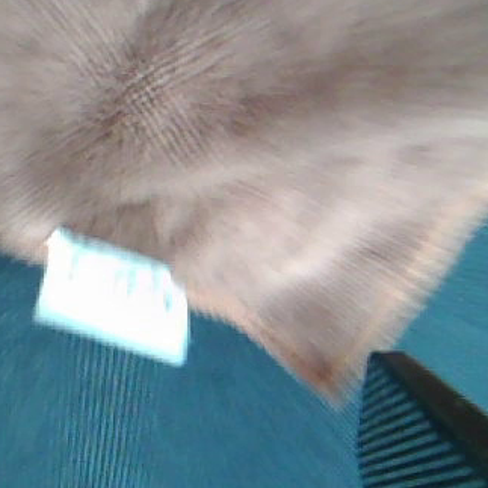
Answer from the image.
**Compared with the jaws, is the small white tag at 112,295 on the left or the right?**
Horizontally, the small white tag at 112,295 is offset from the gripper to the left.

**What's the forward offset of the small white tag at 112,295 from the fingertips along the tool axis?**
Along the gripper's pointing direction, the small white tag at 112,295 lies ahead of the fingertips by 0.056 meters.

